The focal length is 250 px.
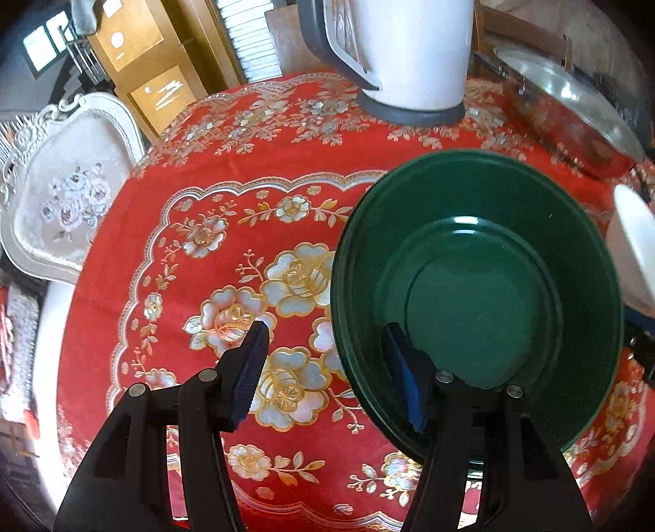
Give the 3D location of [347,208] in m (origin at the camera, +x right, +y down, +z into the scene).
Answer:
(0.018, -0.047, 0.195)

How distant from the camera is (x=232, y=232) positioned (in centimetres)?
20.5

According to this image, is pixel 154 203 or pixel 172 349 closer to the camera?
pixel 172 349

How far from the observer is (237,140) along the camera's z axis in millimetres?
272

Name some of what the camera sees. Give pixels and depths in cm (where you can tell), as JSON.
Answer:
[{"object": "green bowl", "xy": [479, 303], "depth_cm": 13.8}, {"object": "kettle", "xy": [409, 53]}]

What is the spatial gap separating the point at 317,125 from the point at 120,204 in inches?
12.17

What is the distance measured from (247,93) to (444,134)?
0.330 meters

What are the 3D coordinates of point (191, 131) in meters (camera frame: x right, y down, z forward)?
(-0.212, -0.219, 0.322)

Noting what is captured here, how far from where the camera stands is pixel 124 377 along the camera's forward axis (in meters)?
0.162

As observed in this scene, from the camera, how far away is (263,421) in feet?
0.447

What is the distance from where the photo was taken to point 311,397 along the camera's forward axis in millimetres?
139

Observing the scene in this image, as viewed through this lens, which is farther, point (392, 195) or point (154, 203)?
point (154, 203)

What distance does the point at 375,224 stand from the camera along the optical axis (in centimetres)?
12.8

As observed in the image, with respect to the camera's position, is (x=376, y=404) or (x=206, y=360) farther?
(x=206, y=360)

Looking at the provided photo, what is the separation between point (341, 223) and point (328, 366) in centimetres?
10.5

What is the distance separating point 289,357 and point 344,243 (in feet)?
0.275

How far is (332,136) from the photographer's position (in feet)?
0.790

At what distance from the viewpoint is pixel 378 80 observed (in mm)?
203
